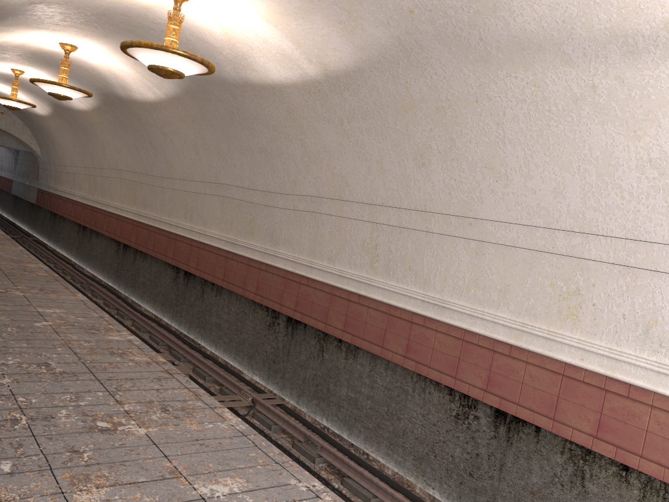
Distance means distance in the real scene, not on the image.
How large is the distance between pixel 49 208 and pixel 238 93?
1627 centimetres

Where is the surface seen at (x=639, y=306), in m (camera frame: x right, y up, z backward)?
(2.59, -0.47, -4.92)

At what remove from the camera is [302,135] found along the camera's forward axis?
321 inches

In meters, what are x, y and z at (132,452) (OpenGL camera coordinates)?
(-1.43, -1.42, -4.09)

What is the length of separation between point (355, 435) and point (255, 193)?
14.4ft

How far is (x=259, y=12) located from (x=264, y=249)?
427 centimetres

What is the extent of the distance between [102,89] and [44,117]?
7.97 meters

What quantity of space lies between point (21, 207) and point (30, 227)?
8.26 ft

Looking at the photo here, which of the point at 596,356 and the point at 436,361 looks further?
the point at 436,361

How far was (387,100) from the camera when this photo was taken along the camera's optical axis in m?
6.39

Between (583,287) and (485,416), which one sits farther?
(485,416)

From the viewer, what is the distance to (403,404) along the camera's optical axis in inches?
278

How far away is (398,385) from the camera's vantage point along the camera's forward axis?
7.16m

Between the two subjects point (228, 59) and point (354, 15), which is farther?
point (228, 59)

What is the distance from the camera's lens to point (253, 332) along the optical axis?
990 centimetres

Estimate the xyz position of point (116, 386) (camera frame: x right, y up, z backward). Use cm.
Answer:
(-201, -125, -534)

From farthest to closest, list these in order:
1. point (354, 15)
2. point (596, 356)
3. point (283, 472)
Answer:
point (354, 15), point (596, 356), point (283, 472)

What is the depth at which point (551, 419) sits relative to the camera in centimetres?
547

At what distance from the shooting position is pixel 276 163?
9.06m

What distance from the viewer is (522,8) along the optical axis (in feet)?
14.4

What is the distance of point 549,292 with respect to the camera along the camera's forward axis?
559 cm

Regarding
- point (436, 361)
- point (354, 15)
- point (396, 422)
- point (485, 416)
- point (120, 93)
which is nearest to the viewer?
point (354, 15)

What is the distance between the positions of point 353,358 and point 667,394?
402 centimetres
